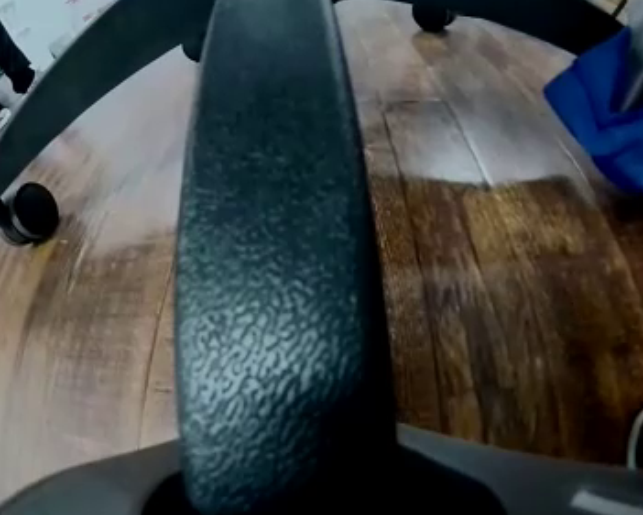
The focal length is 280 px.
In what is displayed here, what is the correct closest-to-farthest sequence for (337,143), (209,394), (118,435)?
1. (209,394)
2. (337,143)
3. (118,435)

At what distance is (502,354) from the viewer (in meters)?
0.126

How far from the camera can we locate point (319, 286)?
8.0 centimetres

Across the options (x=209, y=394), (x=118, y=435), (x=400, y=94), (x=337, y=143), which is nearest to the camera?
(x=209, y=394)

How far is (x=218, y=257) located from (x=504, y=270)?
0.519 feet

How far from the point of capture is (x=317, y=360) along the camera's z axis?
2.93 inches

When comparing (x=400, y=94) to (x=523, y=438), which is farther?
(x=400, y=94)

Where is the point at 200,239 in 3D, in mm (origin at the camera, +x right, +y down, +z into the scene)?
(-38, -6, 84)

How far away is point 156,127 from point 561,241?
16.22 inches

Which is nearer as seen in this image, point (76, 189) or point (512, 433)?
point (512, 433)

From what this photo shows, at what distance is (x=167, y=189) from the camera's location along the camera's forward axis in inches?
8.84

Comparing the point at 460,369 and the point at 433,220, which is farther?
the point at 433,220

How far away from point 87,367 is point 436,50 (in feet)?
1.649

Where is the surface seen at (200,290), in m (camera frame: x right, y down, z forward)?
(-0.037, 0.010, 0.079)

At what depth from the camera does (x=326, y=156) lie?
0.300 ft

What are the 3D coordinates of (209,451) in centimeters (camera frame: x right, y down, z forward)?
(-3.3, 5.7, 6.6)

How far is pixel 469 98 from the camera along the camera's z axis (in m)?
0.246

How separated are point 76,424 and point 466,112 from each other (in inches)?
15.92

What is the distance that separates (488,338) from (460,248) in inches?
2.24

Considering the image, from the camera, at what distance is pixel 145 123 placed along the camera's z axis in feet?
0.996

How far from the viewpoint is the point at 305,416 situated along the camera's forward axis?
7.0cm

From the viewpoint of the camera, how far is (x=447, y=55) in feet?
0.990

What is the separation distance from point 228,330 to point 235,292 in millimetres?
12
